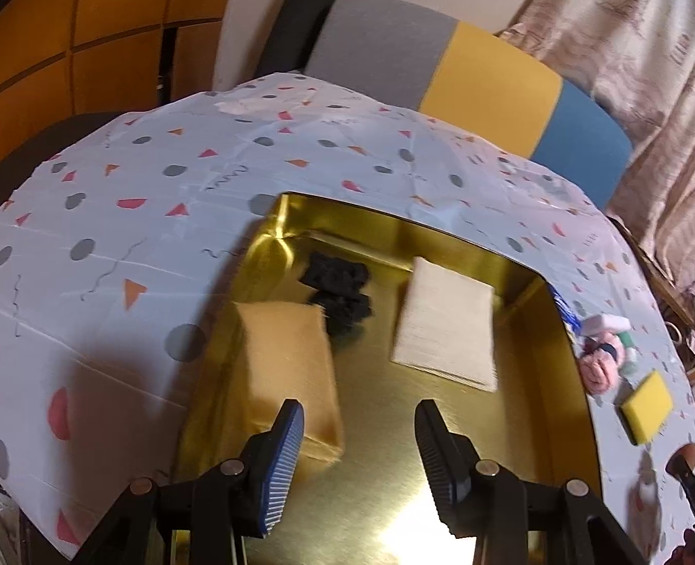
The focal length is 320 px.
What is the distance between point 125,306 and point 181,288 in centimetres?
5.1

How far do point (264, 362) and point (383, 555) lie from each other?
13.7 centimetres

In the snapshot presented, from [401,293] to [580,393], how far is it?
0.186 m

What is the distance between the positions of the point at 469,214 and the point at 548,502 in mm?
439

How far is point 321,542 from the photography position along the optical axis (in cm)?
13.4

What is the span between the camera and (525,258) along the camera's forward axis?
41.4 centimetres

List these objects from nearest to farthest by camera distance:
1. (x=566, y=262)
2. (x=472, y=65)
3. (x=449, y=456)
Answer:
(x=449, y=456) < (x=566, y=262) < (x=472, y=65)

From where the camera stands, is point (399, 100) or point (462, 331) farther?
point (399, 100)

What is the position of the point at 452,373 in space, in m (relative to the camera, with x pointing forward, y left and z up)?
(0.223, -0.080, -0.068)

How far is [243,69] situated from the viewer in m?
1.109

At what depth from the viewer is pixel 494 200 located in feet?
1.808

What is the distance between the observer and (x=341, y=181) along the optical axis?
0.390 meters

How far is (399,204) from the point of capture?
1.234 ft

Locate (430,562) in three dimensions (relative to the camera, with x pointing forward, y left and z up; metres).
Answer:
(0.134, -0.052, -0.174)

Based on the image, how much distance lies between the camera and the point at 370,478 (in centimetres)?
16.7

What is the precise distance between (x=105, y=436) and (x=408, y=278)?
28.3 centimetres

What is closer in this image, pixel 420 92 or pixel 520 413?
pixel 520 413

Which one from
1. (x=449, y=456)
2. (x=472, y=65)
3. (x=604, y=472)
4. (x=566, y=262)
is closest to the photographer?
(x=449, y=456)

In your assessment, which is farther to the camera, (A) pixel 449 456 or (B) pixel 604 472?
(B) pixel 604 472

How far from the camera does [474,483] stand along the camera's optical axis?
0.211ft

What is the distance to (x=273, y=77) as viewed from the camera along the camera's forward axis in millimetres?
713

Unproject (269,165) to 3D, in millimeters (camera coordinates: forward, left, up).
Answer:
(377, 100, 152)

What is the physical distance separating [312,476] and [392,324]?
0.137 m
